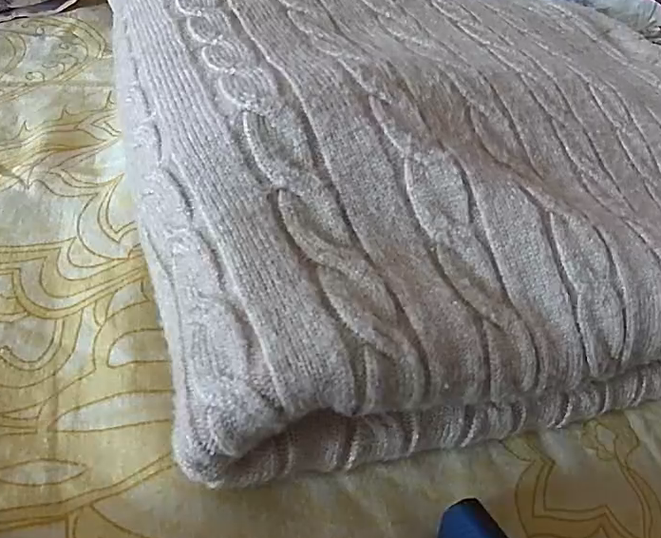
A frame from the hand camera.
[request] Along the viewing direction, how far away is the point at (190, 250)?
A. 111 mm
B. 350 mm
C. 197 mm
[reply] A
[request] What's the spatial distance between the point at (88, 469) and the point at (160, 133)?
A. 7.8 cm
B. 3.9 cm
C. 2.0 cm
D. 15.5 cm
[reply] A
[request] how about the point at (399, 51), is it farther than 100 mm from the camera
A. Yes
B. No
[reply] A
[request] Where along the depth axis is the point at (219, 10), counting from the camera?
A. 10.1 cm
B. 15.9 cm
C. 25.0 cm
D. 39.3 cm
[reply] B
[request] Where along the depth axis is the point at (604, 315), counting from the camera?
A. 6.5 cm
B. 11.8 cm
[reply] B
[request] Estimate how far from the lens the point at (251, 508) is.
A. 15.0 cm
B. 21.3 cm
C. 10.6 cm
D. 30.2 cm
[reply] C
